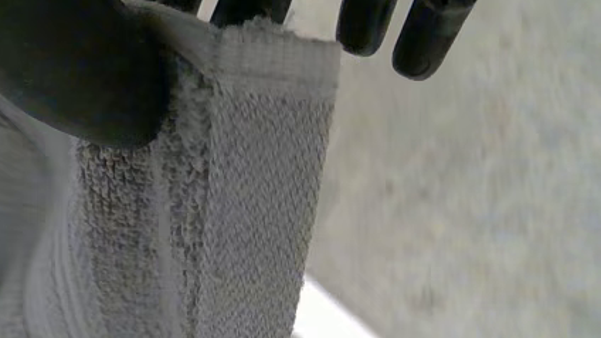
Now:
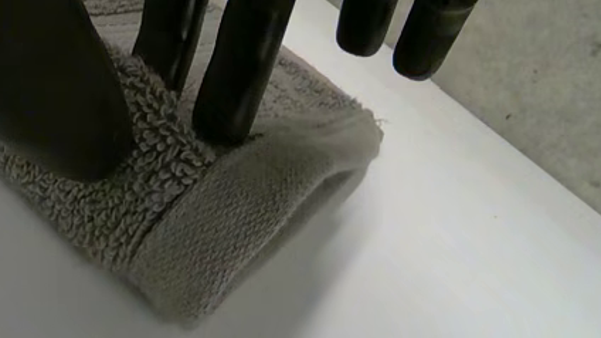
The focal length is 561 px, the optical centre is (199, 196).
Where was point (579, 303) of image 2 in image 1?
out of view
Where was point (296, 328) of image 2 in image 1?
out of view
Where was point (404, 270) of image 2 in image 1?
out of view
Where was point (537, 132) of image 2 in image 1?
out of view
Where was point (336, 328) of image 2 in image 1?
out of view
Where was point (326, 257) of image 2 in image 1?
out of view
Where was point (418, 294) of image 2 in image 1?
out of view
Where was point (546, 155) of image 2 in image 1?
out of view
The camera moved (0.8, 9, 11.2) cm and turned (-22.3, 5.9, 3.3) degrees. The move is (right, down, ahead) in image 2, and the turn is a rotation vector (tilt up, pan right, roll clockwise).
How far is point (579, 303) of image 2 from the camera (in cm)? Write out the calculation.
Match in image 1: out of view, so can't triangulate
Depth: about 36.7 cm
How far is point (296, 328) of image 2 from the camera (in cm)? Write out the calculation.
Match in image 1: out of view, so can't triangulate
Depth: about 24.3 cm
